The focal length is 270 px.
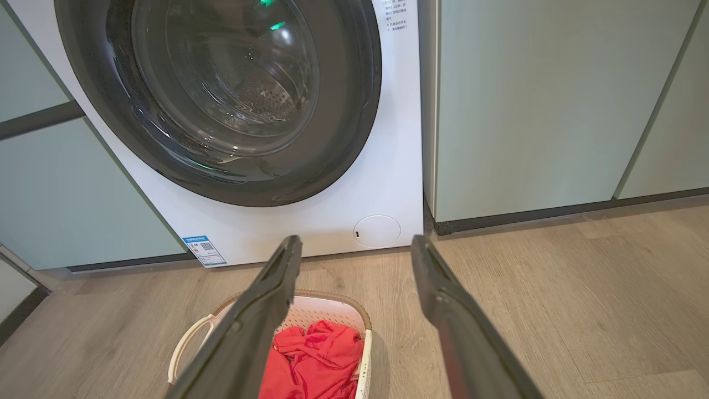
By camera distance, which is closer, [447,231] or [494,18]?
[494,18]

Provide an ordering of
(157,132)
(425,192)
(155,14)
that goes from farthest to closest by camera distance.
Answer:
(425,192) → (157,132) → (155,14)

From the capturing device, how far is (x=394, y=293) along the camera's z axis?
0.627m

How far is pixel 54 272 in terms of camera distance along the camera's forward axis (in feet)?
2.843

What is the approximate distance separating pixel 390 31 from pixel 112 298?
1007 mm

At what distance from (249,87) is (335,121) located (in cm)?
16.8

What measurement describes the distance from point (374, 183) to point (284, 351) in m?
0.361

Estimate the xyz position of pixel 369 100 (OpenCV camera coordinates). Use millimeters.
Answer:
(28, -155, 434)

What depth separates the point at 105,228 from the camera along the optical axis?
682mm

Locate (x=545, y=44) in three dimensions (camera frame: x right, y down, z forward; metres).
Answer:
(0.321, -0.254, 0.437)

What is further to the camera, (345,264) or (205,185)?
(345,264)

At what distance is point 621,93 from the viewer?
1.606 ft

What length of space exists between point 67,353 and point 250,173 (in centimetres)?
69.9

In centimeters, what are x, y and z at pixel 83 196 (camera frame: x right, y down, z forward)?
(-62.6, -0.3, 61.7)

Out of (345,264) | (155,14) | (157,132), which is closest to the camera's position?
(155,14)

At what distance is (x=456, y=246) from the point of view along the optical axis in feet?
2.303

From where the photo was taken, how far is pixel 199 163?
1.755 feet

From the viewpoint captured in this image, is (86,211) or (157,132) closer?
(157,132)

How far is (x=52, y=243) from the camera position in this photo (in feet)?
2.380

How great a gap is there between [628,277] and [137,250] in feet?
3.890

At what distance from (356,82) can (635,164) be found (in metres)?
0.659

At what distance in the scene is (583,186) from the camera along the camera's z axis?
1.999ft

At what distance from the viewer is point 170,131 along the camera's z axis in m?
0.507
